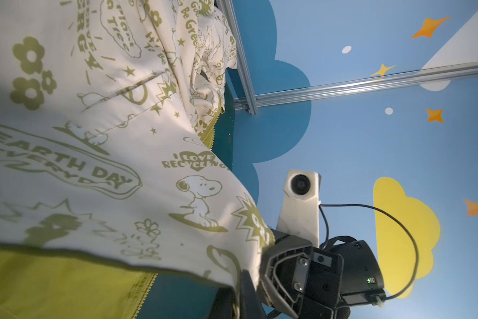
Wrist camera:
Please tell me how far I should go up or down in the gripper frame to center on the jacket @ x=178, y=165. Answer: It's 2.3 centimeters up in the gripper's frame.
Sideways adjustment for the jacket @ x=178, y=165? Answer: Around 5.0 centimeters left.
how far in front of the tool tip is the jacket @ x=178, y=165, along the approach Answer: 8.6 centimeters or so.
